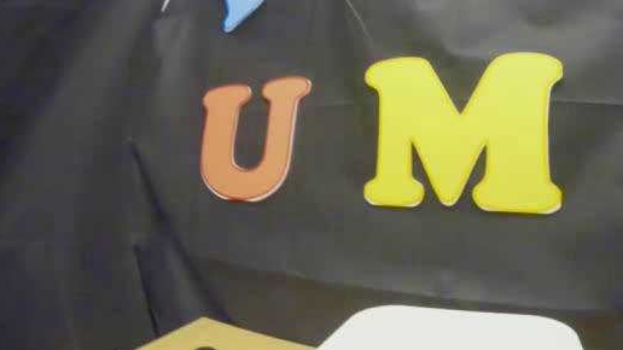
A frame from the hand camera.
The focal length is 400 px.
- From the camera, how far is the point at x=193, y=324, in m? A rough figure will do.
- About 0.93 m
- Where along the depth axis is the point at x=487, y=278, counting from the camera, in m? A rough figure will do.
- About 0.58 m
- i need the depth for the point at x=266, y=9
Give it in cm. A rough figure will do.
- About 89 cm
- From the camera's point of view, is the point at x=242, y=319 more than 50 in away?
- Nope
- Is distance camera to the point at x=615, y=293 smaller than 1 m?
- Yep
